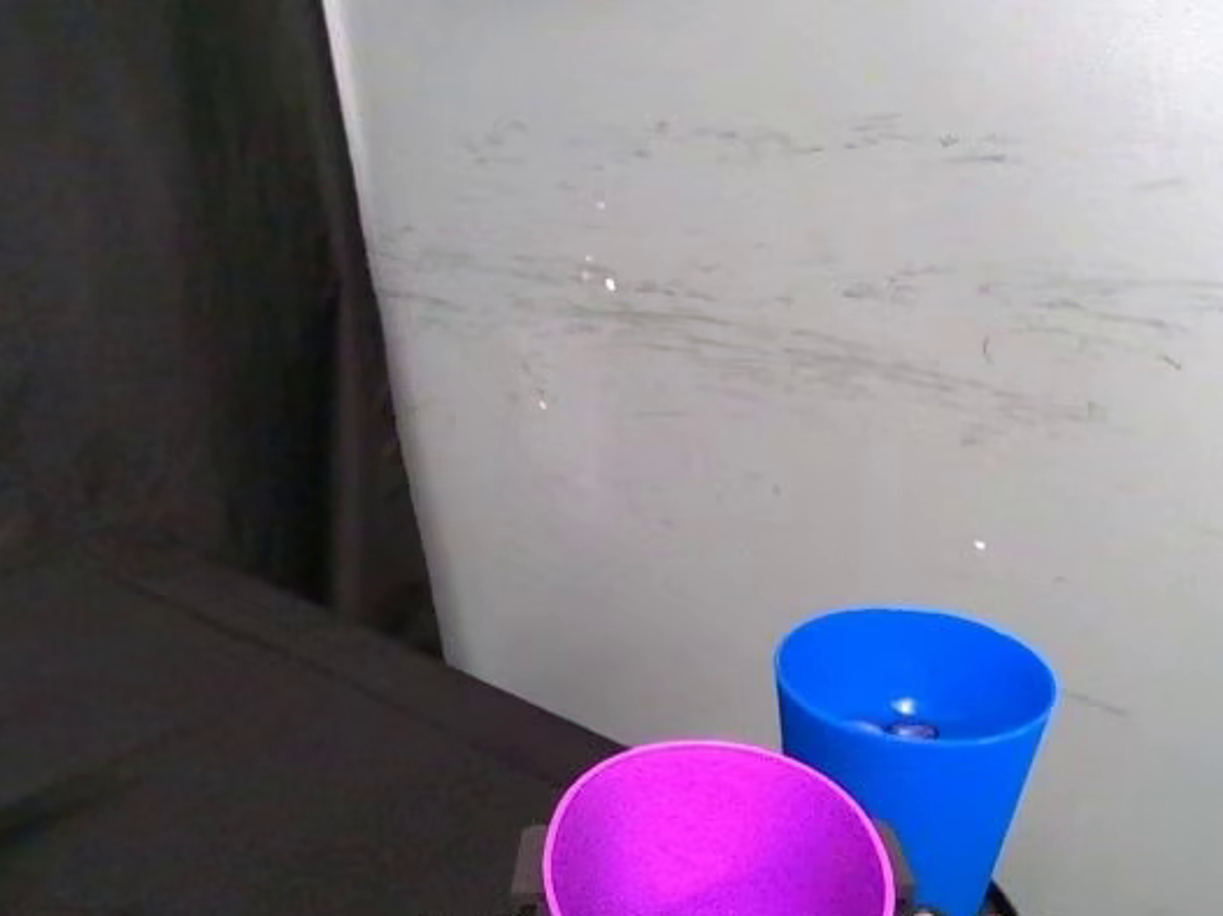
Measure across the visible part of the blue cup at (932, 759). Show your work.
Physical size ≈ 5.5 cm
Opposite edges: (778, 703), (1023, 793)
Size in the image = √((1023 - 778)² + (793 - 703)²) = 261 px
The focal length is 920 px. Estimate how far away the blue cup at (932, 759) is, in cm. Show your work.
Depth = focal length × physical size / size in the image = 920 × 5.5 / 261 = 19.4 cm
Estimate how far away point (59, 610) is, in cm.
62.2
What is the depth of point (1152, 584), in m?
0.544
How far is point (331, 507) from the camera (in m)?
0.927
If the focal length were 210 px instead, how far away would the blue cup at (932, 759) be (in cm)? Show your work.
Depth = focal length × physical size / size in the image = 210 × 5.5 / 261 = 4.4 cm
